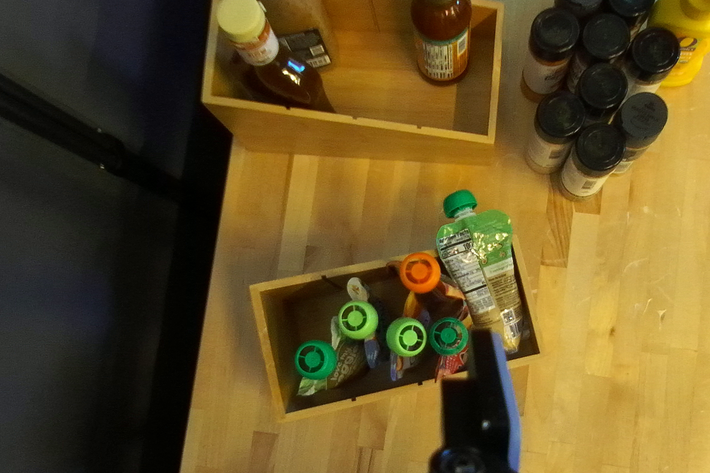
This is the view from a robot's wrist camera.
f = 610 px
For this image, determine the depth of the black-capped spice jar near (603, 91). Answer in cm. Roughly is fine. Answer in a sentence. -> In this image, the depth of the black-capped spice jar near (603, 91) is roughly 55 centimetres.
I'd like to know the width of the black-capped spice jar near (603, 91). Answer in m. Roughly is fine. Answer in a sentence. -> The true width of the black-capped spice jar near (603, 91) is 0.04 metres.
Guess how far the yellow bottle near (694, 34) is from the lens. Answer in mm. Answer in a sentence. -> The distance between the lens and the yellow bottle near (694, 34) is 554 millimetres.
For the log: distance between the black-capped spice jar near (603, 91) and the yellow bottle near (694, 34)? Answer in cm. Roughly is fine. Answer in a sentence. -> The yellow bottle near (694, 34) lies at a distance from the black-capped spice jar near (603, 91) of about 10 centimetres.
